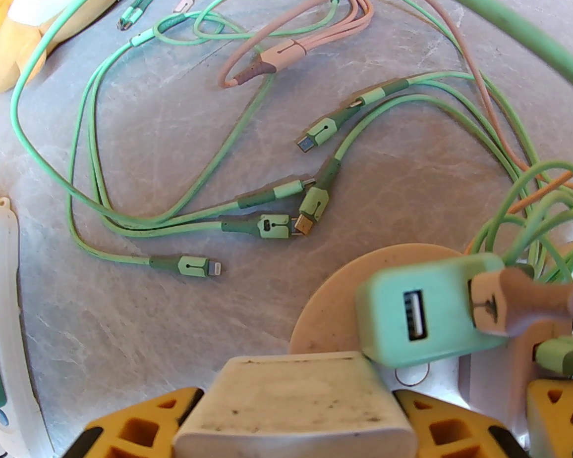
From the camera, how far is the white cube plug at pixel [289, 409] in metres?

approximately 0.067 m

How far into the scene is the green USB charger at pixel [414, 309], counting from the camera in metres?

approximately 0.073 m

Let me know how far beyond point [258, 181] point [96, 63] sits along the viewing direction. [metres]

approximately 0.031 m

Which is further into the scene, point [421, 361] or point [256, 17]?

point [256, 17]

